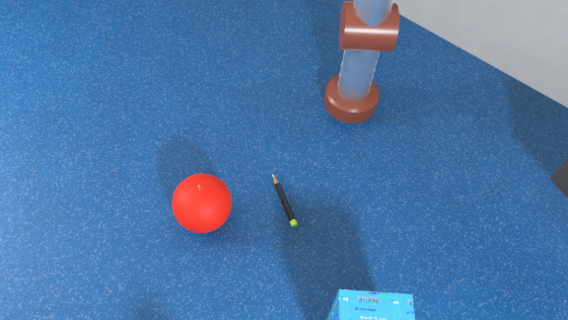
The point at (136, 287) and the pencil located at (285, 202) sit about 22.8 cm from each other.
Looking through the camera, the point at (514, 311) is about 64.6 cm away.
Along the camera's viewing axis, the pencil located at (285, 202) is 70.8 cm out.
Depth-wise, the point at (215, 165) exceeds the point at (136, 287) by 10.6 cm.
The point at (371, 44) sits 66.7 cm from the camera.
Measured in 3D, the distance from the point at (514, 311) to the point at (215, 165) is 45.1 cm.
